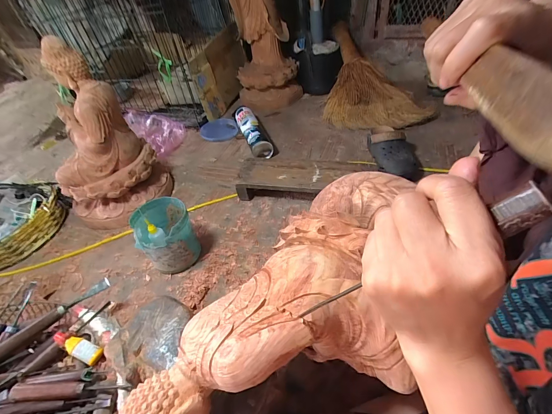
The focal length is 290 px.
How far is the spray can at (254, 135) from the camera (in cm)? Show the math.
Endpoints: (239, 106), (268, 158)
Physical size ~ 19.2 cm
Size in pixels = sqrt((268 - 239)**2 + (158 - 106)**2) = 60 px
Depth = focal length * physical size / size in pixels = 290 * 19.2 / 60 = 92.8 cm
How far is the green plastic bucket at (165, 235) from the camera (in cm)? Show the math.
Endpoints: (150, 200), (178, 273)
Physical size ~ 16.3 cm
Size in pixels = sqrt((178 - 150)**2 + (273 - 200)**2) = 78 px
Depth = focal length * physical size / size in pixels = 290 * 16.3 / 78 = 60.6 cm
